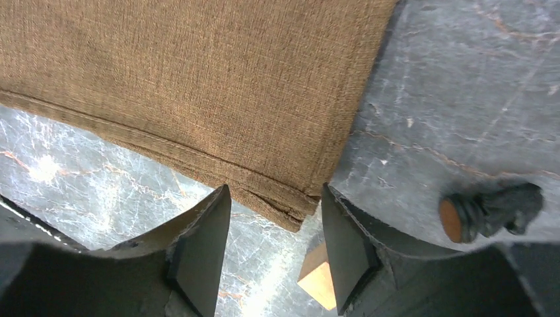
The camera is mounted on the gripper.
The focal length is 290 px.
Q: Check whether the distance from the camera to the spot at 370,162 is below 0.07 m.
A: no
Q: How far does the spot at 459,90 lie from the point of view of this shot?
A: 0.131 m
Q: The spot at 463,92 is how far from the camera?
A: 0.131 m
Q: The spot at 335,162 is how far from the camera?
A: 0.153 m
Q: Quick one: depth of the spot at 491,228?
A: 0.132 m
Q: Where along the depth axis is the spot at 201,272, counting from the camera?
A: 0.098 m
